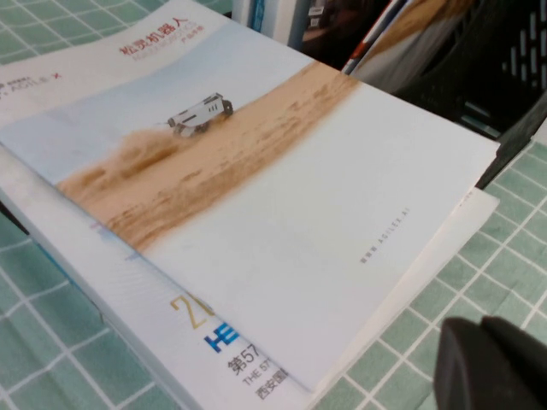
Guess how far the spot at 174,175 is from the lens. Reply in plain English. That's 312 mm.
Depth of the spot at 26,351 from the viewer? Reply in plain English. 308 mm or so.
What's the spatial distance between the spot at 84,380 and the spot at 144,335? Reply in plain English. My estimate is 90 mm.
